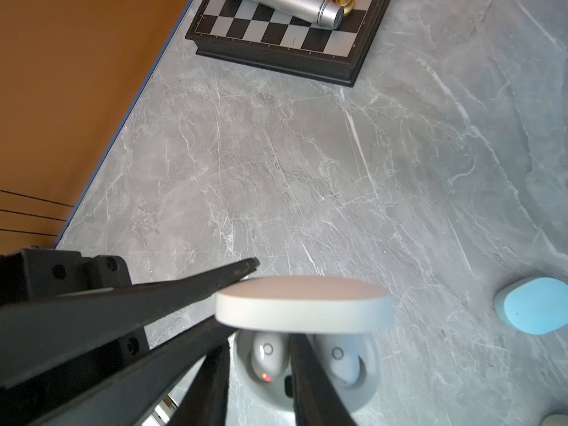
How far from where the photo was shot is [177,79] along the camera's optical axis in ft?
1.486

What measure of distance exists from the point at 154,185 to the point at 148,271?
14.4 cm

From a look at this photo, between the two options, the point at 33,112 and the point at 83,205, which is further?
the point at 83,205

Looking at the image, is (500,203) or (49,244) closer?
(500,203)

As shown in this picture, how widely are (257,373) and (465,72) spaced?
1.358ft

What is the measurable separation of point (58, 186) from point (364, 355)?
25.06 inches

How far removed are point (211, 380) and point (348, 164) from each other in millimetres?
316

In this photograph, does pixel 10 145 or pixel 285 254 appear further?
pixel 10 145

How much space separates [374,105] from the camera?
1.158 ft

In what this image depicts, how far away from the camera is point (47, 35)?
357 mm

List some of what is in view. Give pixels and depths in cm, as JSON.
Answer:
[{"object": "tabletop", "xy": [296, 166], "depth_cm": 36.2}, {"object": "white charging case", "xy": [369, 383], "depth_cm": 9.1}]

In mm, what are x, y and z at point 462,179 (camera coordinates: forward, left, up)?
(311, -214, 39)

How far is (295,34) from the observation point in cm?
36.2

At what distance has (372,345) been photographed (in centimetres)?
9.3

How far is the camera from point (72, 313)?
6.4 centimetres

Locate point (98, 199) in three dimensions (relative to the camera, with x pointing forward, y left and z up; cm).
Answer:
(44.5, 37.4, 2.6)

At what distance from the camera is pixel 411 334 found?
0.292 metres

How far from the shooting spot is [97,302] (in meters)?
0.067
